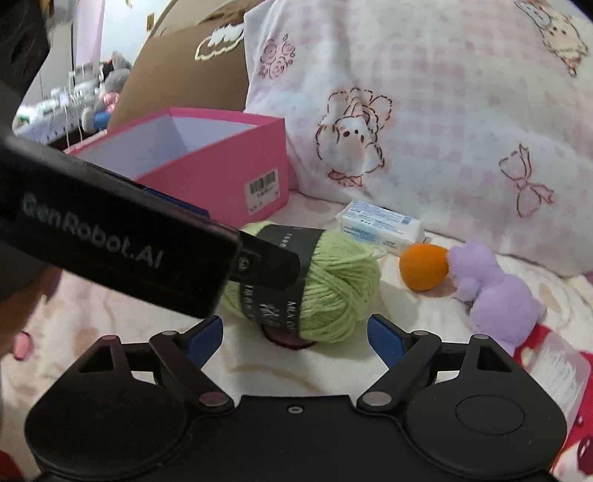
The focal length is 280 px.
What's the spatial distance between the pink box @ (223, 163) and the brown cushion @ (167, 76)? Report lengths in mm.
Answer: 510
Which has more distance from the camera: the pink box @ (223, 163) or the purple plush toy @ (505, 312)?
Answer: pink box
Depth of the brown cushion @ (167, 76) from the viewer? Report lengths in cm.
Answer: 50.9
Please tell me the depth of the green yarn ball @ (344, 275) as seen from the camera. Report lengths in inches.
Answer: 6.5
